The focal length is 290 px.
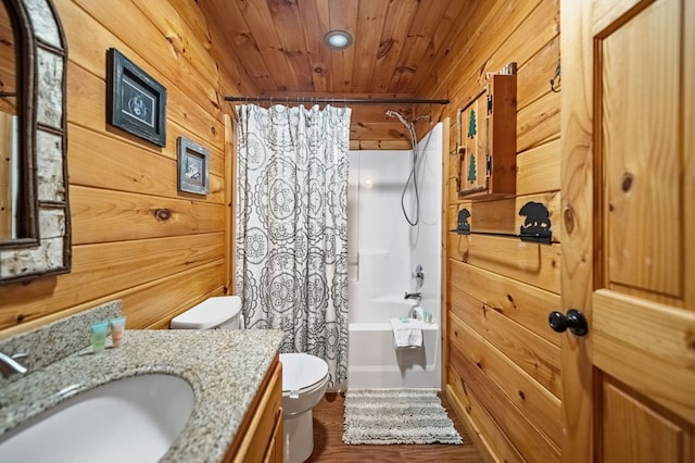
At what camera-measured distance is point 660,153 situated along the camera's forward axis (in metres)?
0.56

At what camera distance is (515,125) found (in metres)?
1.26

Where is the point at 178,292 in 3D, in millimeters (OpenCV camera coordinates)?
(-805, 293, 1389)

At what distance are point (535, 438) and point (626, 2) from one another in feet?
4.53

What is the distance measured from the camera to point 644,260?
23.6 inches

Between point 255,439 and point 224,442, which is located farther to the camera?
point 255,439

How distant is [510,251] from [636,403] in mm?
723

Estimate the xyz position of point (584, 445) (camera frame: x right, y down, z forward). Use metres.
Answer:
(0.60, 0.54, 0.74)

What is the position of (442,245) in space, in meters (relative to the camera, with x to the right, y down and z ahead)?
(0.68, 0.10, 2.10)

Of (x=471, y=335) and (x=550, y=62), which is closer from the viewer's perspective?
(x=550, y=62)

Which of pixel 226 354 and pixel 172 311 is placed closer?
pixel 226 354

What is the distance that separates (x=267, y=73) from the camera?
243 centimetres

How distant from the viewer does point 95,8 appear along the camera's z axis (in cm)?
91

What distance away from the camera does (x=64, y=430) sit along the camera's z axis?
0.62 metres

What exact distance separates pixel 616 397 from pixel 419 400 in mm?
1530

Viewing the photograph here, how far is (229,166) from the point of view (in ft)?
6.63

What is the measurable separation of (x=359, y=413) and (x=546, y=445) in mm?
1097

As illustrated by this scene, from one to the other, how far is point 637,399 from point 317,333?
1685 millimetres

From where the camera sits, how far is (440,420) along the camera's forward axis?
70.1 inches

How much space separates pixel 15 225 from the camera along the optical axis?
0.68m

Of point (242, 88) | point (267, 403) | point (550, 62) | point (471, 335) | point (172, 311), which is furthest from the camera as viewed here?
point (242, 88)

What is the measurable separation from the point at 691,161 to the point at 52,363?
1467mm

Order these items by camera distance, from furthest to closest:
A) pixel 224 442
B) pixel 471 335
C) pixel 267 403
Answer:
pixel 471 335
pixel 267 403
pixel 224 442
